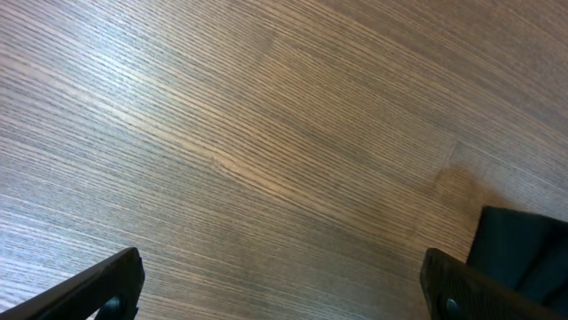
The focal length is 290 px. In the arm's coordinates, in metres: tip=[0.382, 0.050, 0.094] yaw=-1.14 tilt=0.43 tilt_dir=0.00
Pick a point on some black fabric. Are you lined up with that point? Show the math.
Black fabric: at (519, 247)
Going straight down, the gripper lands at: (253, 198)
Error right in the image ≈ 0.229 m
Error up in the image ≈ -0.050 m
Image right, in the arm's axes = (cos(yaw), sin(yaw)) = (cos(-1.14), sin(-1.14)) = (0.418, -0.909)
Image up, in the arm's axes = (-sin(yaw), cos(yaw)) = (0.909, 0.418)
Move = error right × image right + error up × image up = 0.229 × (0.418, -0.909) + (-0.050) × (0.909, 0.418) = (0.050, -0.229) m
Goal = tip + move = (0.382, 0.050) + (0.050, -0.229) = (0.432, -0.179) m
Distance to move = √(0.050² + (-0.229)²) = 0.234 m
Lined up (within 0.02 m)? 0.234 ≥ 0.02, so no
